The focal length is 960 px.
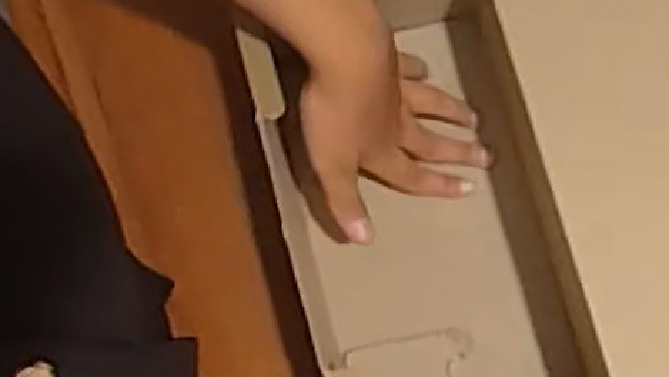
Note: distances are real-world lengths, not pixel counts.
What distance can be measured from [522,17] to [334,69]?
0.376 feet

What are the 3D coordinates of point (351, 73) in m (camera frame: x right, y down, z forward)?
(0.009, -0.057, 0.480)

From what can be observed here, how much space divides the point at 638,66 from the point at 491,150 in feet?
0.364

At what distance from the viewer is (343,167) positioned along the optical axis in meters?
0.517

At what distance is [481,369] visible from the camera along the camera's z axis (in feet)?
1.835

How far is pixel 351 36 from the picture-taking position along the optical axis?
1.540ft

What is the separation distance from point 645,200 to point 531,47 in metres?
0.105

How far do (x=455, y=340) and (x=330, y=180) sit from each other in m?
0.129

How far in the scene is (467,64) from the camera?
0.599 m

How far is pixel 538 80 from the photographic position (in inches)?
20.28

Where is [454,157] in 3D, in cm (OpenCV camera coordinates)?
(7.3, -1.9, 58.1)

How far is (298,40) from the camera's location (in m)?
0.467

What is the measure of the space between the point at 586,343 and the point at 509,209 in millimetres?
119

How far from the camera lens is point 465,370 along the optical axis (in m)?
0.560

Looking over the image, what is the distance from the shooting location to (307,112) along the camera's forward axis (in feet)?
1.618

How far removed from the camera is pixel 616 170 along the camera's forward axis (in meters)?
0.502

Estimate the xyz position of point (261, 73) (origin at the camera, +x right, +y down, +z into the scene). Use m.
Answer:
(-0.036, -0.060, 0.513)
